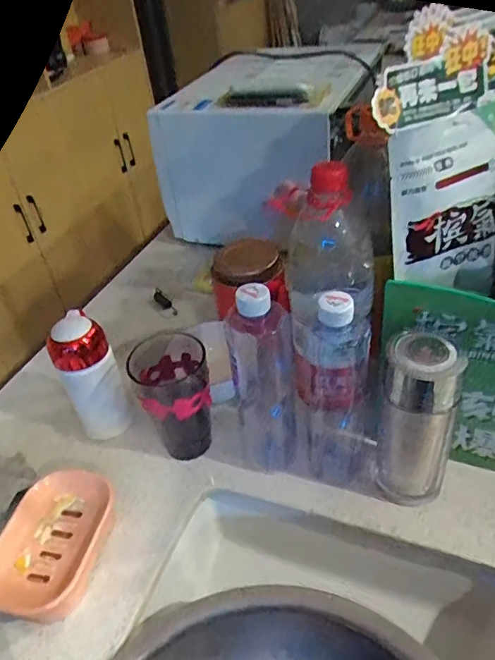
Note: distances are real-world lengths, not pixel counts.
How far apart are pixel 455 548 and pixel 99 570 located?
14.05 inches

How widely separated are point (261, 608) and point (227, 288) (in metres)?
0.38

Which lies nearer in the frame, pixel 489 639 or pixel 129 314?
pixel 489 639

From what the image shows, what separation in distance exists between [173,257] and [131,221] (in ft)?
4.35

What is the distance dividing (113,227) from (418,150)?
192.7cm

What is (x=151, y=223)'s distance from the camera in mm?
2262

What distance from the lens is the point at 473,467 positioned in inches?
22.72

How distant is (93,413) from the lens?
0.63 metres

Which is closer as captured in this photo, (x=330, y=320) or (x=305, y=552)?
(x=330, y=320)

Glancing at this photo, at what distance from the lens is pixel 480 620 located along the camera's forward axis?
52.0cm

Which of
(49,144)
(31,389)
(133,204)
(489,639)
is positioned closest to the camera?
(489,639)

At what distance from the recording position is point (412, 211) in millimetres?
453

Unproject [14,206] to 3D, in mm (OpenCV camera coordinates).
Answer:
(-776, -412, 1730)

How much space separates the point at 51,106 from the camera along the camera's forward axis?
1897 mm

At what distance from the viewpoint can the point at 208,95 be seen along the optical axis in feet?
2.91

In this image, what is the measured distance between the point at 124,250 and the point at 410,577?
1.96 m

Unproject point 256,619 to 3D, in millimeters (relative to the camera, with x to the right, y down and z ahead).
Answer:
(9, 280, 503)

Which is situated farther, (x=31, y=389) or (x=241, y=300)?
(x=31, y=389)

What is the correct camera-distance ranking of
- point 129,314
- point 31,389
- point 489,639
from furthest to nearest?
point 129,314
point 31,389
point 489,639

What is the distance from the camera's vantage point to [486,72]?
0.46m

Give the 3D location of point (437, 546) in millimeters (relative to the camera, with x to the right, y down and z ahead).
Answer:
(186, 213, 510)

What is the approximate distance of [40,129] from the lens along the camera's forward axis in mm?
1893

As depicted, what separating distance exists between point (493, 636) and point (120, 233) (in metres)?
2.02
